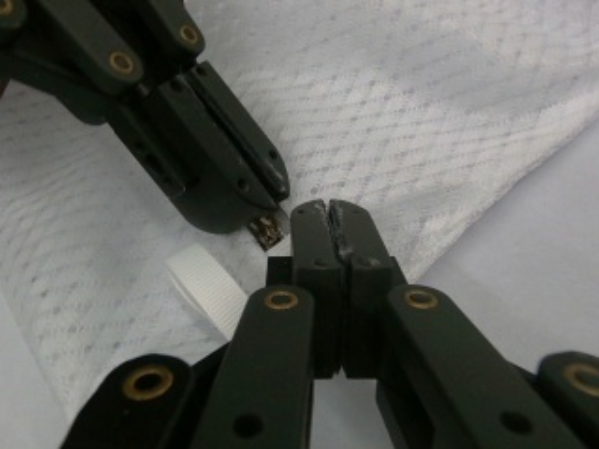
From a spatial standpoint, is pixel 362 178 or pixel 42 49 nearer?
pixel 42 49

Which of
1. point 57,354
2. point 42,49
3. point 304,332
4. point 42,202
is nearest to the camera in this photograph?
point 304,332

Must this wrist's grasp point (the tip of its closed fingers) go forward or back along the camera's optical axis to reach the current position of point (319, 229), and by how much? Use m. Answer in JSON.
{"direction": "back", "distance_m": 0.026}

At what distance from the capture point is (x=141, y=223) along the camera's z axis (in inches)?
5.07

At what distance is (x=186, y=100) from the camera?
0.321 feet

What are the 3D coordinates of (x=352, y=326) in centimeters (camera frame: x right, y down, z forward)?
(1.0, 1.9, 7.4)

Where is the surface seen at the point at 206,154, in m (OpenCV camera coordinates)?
(-0.022, -0.017, 0.097)

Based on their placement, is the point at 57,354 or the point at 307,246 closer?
the point at 307,246

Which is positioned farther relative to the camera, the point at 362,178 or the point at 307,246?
the point at 362,178

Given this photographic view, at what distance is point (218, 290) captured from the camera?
0.323 feet

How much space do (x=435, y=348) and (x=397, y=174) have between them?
0.08 m

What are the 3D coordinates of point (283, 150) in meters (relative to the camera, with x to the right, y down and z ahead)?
(-0.005, -0.024, 0.132)

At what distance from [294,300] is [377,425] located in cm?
4.6

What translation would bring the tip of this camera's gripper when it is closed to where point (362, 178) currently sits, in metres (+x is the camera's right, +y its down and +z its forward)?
(0.009, -0.020, 0.011)

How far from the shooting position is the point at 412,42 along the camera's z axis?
14.1cm

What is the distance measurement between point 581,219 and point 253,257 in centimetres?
9.0

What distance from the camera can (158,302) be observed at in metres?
0.12

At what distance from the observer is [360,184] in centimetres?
12.3

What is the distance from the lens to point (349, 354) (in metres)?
0.08

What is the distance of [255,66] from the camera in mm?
151

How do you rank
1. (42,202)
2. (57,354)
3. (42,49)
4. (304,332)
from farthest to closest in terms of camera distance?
1. (42,202)
2. (57,354)
3. (42,49)
4. (304,332)

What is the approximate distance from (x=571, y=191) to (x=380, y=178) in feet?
0.17

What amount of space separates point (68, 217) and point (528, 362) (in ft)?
0.46

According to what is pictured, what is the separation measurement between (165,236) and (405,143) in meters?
0.08

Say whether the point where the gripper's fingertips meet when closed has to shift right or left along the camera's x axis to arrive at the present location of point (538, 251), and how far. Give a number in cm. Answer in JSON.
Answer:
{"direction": "right", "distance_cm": 5.3}

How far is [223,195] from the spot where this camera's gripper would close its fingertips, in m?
0.03

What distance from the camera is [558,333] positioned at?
97mm
